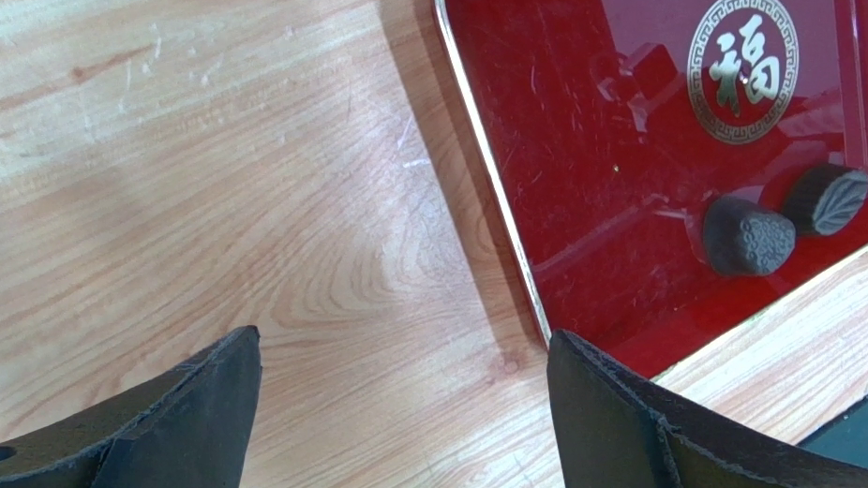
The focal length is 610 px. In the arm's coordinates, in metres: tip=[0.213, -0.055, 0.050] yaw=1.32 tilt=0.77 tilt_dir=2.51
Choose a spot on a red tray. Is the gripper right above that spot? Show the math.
Red tray: at (595, 15)
Going straight down, the gripper lands at: (354, 306)
Offset right in the picture: about 0.080 m
Offset up in the picture: about 0.093 m
Picture right, in the arm's axes = (cos(yaw), sin(yaw)) = (cos(1.32), sin(1.32)) = (0.248, 0.969)
Picture up, in the arm's axes = (-sin(yaw), cos(yaw)) = (-0.969, 0.248)
Move = offset right * picture right + offset up * picture up = 0.080 * (0.248, 0.969) + 0.093 * (-0.969, 0.248) = (-0.070, 0.101) m
Target = tip + move = (0.213, -0.055) + (-0.070, 0.101) = (0.143, 0.046) m
Distance to move = sqrt((-0.070)^2 + 0.101^2) = 0.123 m
Lined up (within 0.02 m)? 0.123 >= 0.02, so no
